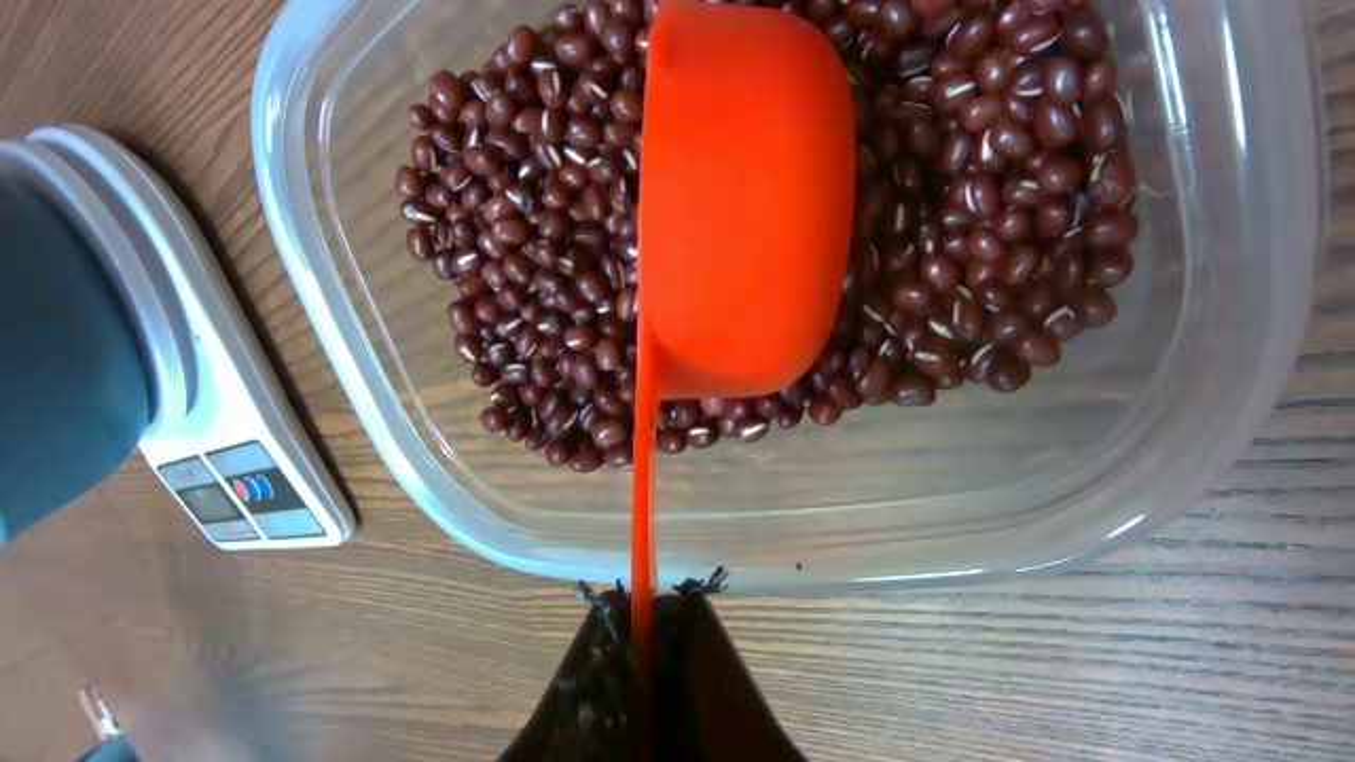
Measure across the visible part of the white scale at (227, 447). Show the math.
True size ≈ 21.1 cm
Edges: (55, 127), (281, 547)
Apparent size = √((281 − 55)² + (547 − 127)²) = 477 px
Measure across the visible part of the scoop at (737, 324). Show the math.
True size ≈ 3.0 cm
Edges: (638, 320), (830, 328)
Apparent size = √((830 − 638)² + (328 − 320)²) = 192 px
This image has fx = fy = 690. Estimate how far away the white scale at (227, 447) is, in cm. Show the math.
Depth = focal length × true size / apparent size = 690 × 21.1 / 477 = 30.5 cm
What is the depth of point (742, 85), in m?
0.10
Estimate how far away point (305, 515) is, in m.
0.32
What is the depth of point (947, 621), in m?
0.18
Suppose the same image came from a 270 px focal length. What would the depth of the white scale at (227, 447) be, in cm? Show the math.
Depth = focal length × true size / apparent size = 270 × 21.1 / 477 = 11.9 cm
